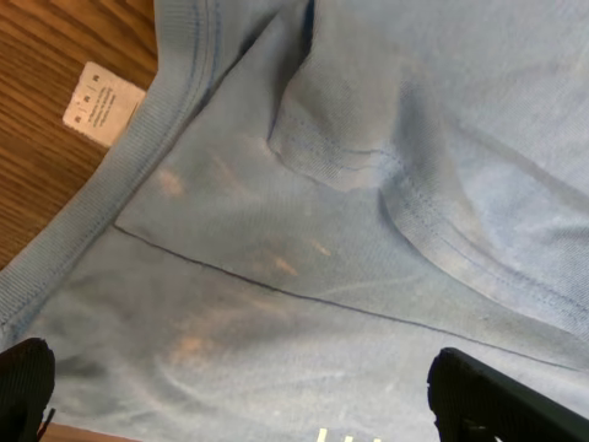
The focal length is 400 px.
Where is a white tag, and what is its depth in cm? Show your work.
Location: (98, 101)
Opposite edges: (85, 135), (117, 76)
Size in the image = sqrt((117 - 85)^2 + (135 - 76)^2) = 67 px
Actual size ≈ 2.6 cm
Distance = focal length * actual size / size in the image = 400 * 2.6 / 67 = 15.5 cm
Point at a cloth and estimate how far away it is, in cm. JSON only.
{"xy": [341, 221], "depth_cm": 17.0}
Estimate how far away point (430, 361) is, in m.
0.19
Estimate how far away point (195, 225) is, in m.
0.17
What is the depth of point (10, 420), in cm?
8.2
